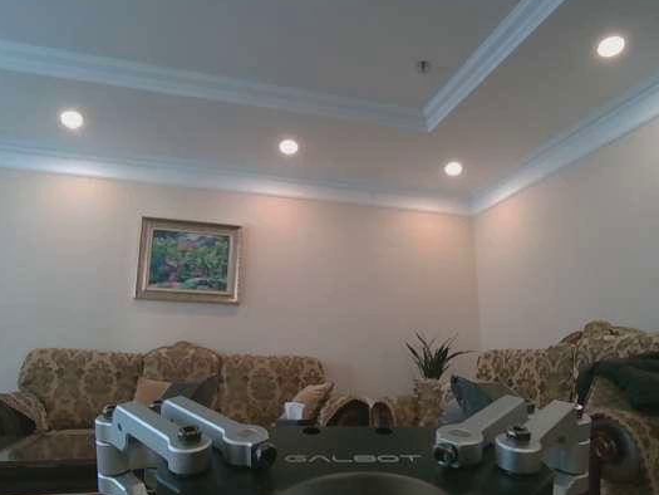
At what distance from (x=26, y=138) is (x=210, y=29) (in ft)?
6.170

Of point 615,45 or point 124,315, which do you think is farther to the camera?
point 124,315

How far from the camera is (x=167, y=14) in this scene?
2.648 metres

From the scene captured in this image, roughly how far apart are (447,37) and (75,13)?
6.712ft

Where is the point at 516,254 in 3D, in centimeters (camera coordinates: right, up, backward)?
(156.9, -6.1, -417.6)

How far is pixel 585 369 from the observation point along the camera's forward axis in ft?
5.860

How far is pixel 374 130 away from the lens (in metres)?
3.616

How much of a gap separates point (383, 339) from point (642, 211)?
6.862ft

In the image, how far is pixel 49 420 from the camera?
2.956 meters

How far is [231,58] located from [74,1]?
87.6 centimetres

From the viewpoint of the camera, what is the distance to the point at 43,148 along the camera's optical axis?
3733mm

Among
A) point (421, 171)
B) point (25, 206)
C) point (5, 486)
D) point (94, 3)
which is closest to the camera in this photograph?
point (5, 486)

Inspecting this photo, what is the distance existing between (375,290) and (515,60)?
2123mm

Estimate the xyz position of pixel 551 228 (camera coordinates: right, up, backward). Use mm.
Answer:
(1698, 147, -3814)

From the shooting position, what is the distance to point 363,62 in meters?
3.064

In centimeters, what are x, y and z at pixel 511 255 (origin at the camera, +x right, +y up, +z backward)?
(154.6, -7.2, -422.6)

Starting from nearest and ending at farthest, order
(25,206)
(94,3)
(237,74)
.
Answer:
(94,3), (237,74), (25,206)

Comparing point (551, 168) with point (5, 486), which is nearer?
point (5, 486)

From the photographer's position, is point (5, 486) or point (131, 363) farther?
point (131, 363)

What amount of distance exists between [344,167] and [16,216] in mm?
2578

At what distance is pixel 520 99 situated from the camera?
3.280 m

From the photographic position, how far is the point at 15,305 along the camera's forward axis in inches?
133.72

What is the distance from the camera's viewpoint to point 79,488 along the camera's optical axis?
1.448 m
